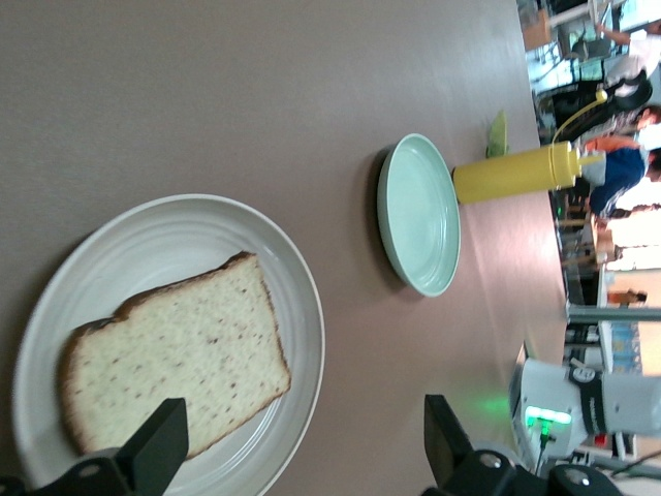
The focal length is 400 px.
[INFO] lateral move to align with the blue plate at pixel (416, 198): 11.8 cm to the right
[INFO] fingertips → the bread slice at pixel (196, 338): 10.8 cm
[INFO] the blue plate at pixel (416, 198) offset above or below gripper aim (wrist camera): 10.0 cm up
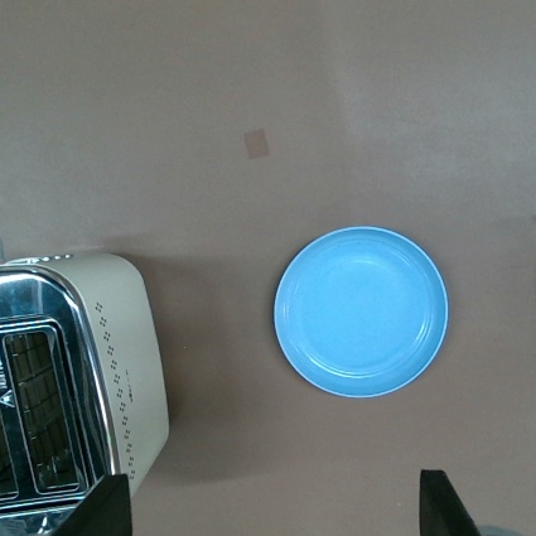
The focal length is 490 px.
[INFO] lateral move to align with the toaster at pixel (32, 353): 22.2 cm to the left
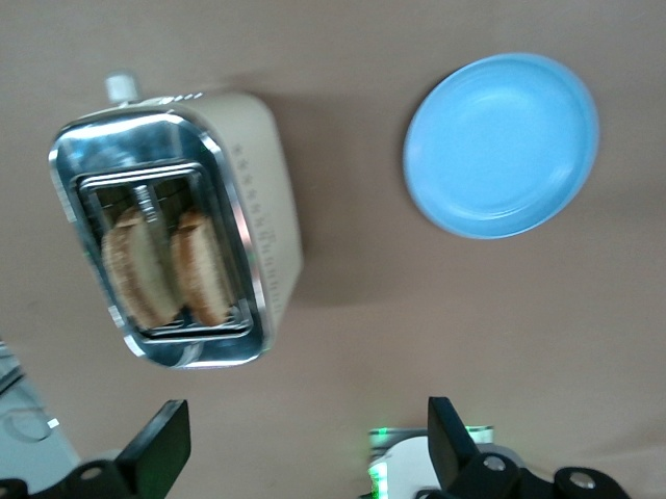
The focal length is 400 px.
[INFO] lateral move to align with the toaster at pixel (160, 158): 12.6 cm to the left
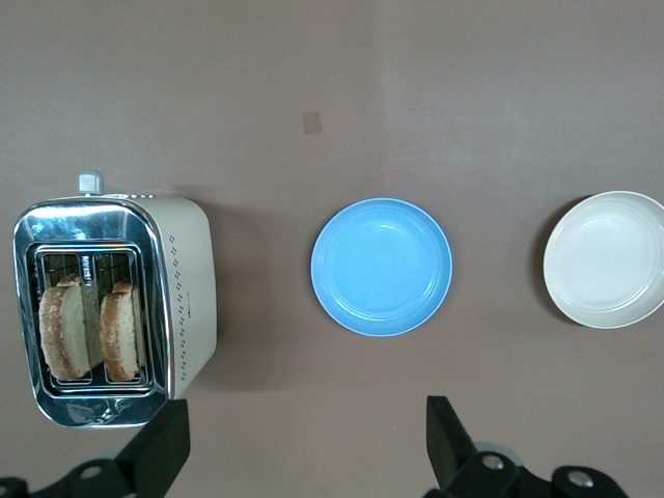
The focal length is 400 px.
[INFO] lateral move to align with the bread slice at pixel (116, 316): 19.8 cm to the left
